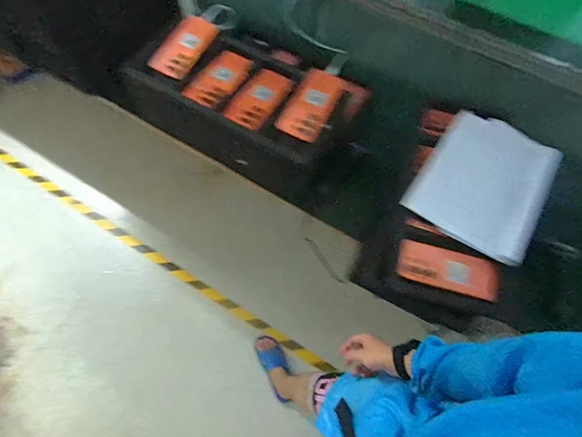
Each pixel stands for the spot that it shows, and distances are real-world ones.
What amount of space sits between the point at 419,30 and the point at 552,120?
49.8 cm

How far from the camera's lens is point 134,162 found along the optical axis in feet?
5.088

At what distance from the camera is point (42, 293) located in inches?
55.66

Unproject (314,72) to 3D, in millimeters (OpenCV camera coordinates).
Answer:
(52, -320, 745)

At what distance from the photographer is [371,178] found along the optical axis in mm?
725

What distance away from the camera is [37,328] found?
1341 mm

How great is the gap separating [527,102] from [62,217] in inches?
73.77

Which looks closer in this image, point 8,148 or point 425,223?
point 425,223

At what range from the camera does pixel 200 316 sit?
1.400 meters

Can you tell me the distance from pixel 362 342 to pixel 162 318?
102.4cm

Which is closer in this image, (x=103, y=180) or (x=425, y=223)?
(x=425, y=223)

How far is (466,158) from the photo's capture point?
695mm

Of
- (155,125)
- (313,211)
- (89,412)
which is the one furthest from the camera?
(89,412)

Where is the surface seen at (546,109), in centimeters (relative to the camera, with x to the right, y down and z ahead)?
(77.4, -33.0, 103.0)

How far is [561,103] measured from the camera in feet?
3.215

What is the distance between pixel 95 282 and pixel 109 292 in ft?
0.254

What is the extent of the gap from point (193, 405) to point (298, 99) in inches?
46.62

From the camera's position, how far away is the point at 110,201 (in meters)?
1.575

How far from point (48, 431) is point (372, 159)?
144.3 centimetres

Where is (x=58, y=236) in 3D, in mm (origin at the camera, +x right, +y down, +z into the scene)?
(-1036, 78, 1515)

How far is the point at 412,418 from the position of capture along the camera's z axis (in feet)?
1.676

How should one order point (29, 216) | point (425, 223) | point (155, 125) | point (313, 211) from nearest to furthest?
point (425, 223) → point (313, 211) → point (155, 125) → point (29, 216)

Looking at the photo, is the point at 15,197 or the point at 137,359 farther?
the point at 15,197
